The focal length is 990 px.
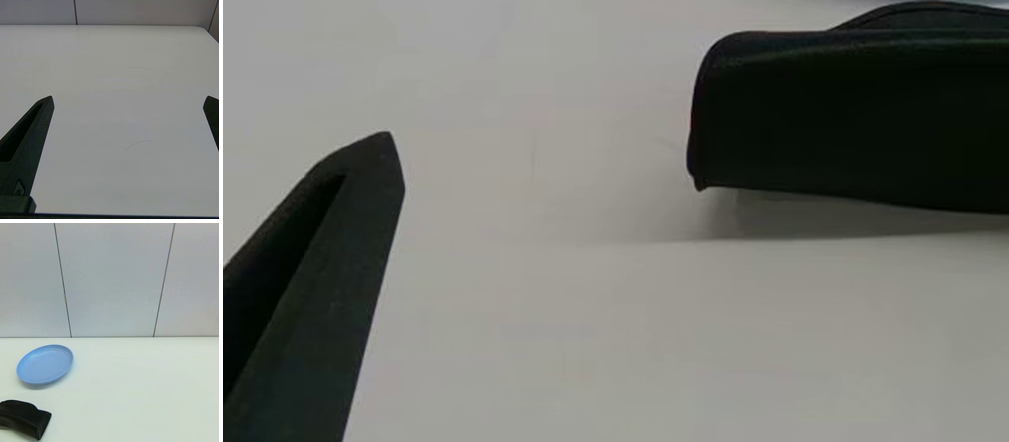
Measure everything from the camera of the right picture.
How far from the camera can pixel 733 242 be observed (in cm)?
27.9

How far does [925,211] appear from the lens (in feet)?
0.903

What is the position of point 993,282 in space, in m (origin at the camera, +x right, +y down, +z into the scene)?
(0.100, 0.016, 0.252)

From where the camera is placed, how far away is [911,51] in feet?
0.822

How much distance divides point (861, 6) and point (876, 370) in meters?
0.170

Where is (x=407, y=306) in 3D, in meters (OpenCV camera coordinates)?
(-0.057, 0.024, 0.280)

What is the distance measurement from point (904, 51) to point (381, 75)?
19.8 centimetres

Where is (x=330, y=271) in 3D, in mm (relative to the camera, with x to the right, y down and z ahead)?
(-27, 5, 98)

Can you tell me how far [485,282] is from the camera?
281 mm

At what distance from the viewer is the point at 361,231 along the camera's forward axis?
0.108 metres

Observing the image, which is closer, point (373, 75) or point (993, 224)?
point (993, 224)

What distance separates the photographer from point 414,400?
254 millimetres

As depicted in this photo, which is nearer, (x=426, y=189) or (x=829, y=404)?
(x=829, y=404)

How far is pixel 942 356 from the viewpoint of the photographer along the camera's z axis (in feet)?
0.779

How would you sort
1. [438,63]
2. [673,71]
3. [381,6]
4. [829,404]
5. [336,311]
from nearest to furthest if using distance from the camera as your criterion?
1. [336,311]
2. [829,404]
3. [673,71]
4. [438,63]
5. [381,6]

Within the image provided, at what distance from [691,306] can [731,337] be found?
1.6 cm

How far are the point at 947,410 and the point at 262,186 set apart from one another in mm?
224

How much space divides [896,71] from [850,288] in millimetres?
59

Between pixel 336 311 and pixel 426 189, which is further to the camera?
pixel 426 189

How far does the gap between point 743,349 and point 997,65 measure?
0.098 m

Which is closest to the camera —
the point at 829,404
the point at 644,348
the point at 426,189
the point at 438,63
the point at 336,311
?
the point at 336,311

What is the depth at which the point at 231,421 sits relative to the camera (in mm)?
80

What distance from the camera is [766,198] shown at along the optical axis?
29.0 centimetres
